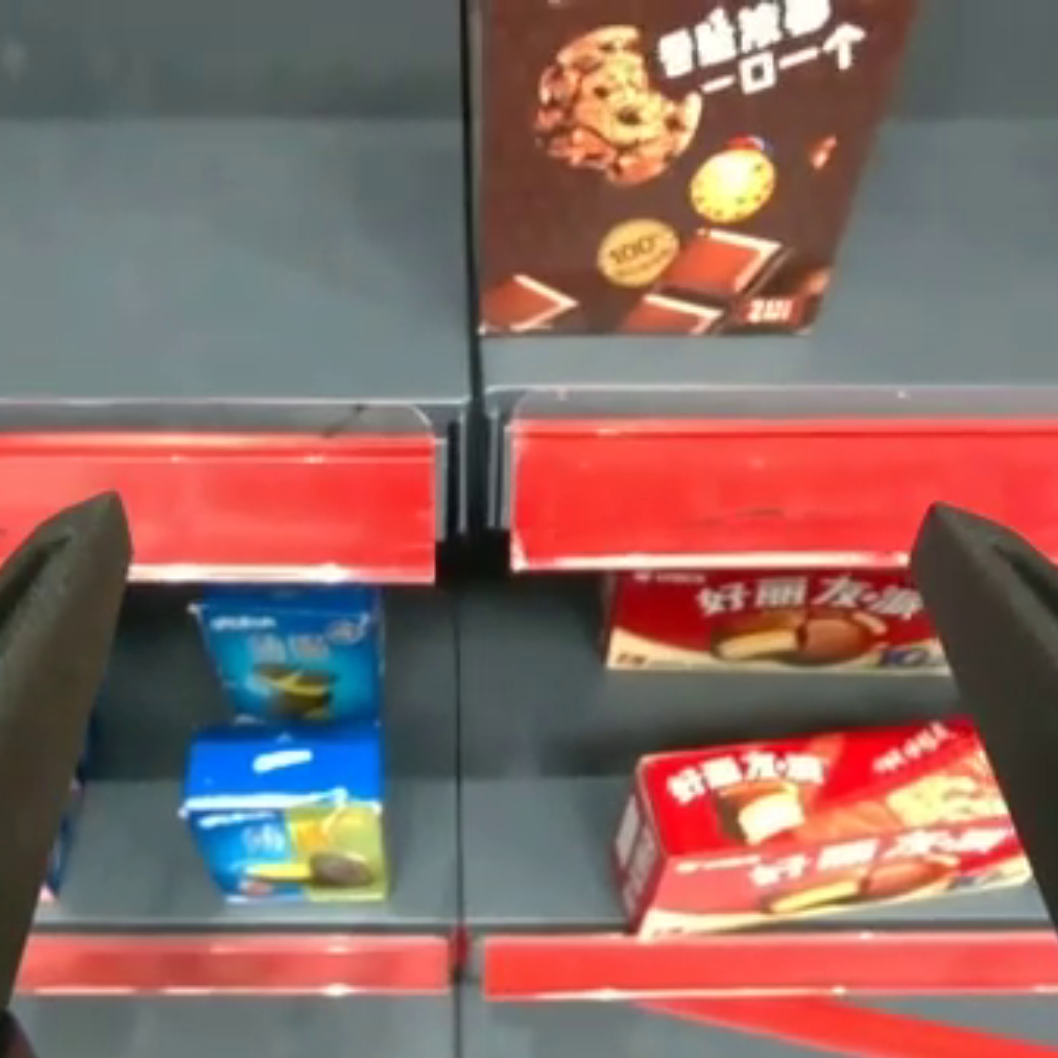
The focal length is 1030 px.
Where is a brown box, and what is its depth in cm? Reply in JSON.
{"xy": [680, 111], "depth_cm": 24.3}
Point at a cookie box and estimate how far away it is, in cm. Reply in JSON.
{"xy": [283, 787], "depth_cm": 52.5}
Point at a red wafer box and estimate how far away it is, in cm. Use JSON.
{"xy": [846, 818], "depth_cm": 54.0}
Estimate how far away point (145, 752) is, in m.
0.66
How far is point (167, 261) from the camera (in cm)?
31.6
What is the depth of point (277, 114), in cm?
36.9
